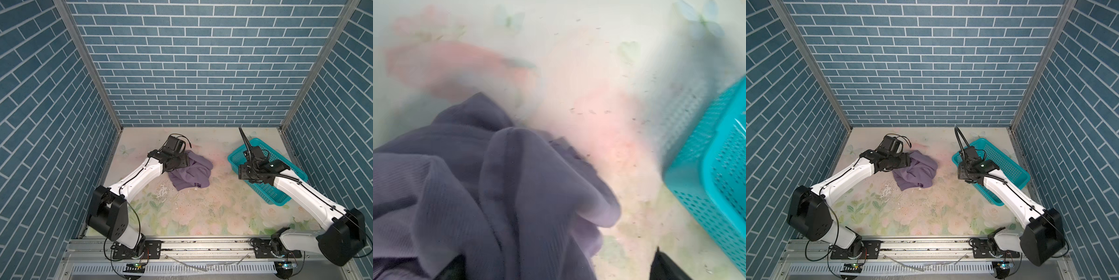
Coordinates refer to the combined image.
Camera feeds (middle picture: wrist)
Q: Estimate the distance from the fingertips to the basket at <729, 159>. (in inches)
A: 15.6 inches, roughly.
